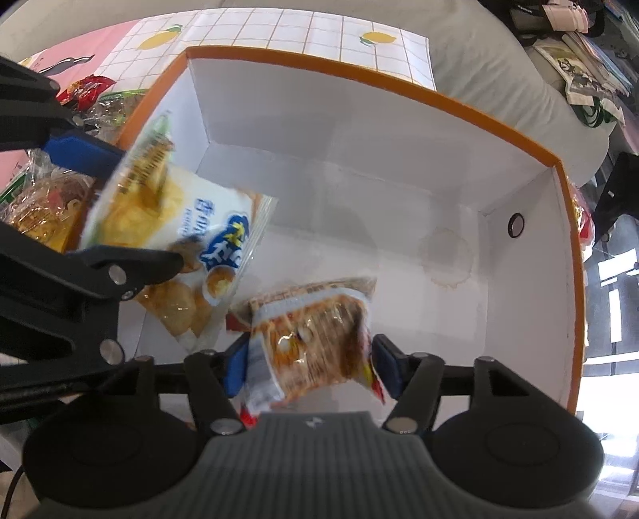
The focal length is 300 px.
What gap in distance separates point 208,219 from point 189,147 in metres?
0.139

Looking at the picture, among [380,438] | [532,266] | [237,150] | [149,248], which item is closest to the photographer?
[380,438]

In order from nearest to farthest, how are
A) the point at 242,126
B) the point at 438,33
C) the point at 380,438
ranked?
1. the point at 380,438
2. the point at 242,126
3. the point at 438,33

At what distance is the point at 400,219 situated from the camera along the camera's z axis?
0.261 meters

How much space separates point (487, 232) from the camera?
264 mm

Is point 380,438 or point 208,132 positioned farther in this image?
point 208,132

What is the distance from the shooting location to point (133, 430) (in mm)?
48

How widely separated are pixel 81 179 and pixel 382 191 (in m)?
0.284

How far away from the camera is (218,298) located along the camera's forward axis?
0.138 m

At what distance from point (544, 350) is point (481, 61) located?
0.574 meters

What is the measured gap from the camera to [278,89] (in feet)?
0.599

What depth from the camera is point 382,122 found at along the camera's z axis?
197mm

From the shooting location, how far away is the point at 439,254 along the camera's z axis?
0.258m

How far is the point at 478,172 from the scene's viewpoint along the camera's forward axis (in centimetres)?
21.7

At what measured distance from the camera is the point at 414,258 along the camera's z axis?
25.5 cm

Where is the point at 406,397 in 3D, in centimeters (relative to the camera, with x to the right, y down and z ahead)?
(2.3, 3.2, 6.9)

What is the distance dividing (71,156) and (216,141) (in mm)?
179

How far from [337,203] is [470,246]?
136 mm

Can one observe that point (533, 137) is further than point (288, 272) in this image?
Yes

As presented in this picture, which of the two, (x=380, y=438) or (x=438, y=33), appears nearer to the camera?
(x=380, y=438)

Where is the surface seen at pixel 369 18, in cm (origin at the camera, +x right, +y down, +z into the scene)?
(9.5, -43.9, 38.0)

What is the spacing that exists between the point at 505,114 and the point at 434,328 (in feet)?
1.873

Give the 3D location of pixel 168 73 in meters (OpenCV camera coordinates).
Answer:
(-0.096, -0.127, 0.147)
